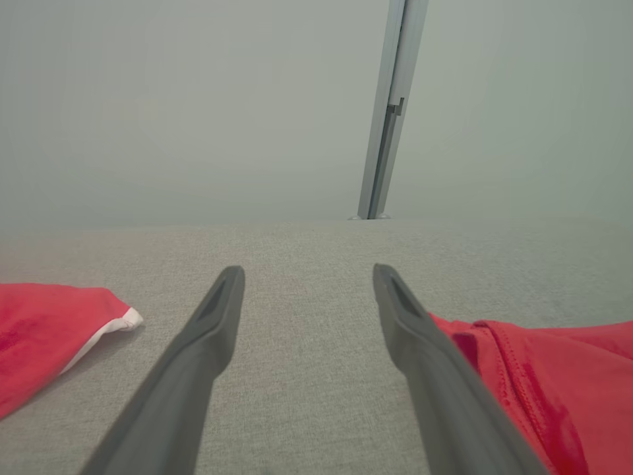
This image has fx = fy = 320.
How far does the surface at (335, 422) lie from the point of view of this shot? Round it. approximately 0.18 m
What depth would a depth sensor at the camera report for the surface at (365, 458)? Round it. approximately 0.16 m
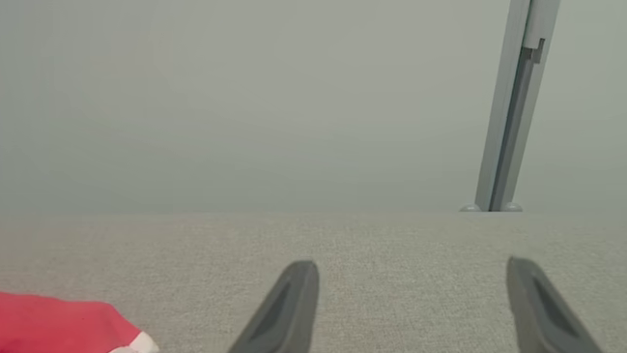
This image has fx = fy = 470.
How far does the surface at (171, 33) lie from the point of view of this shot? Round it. approximately 0.63 m
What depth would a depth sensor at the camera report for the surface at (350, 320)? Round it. approximately 0.27 m
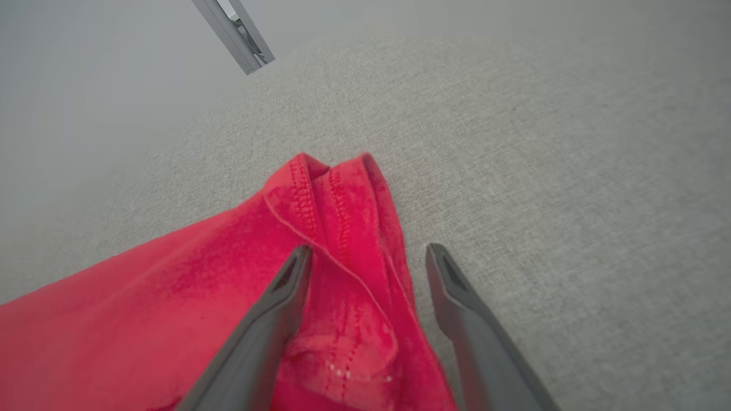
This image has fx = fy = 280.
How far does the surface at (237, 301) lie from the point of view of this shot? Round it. approximately 0.11 m
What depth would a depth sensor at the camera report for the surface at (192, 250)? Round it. approximately 0.13 m
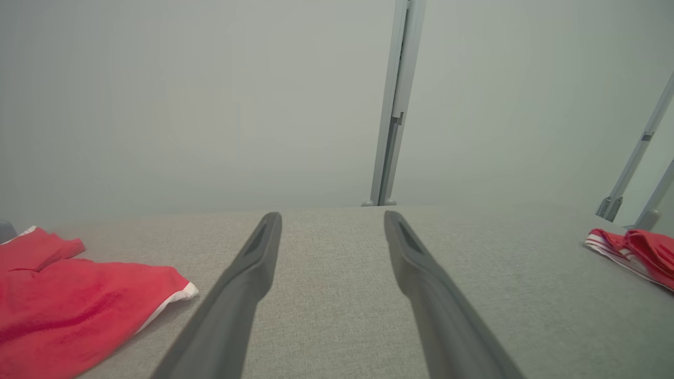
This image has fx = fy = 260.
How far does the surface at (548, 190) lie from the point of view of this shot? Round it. approximately 0.89 m
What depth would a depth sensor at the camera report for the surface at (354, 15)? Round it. approximately 0.56 m
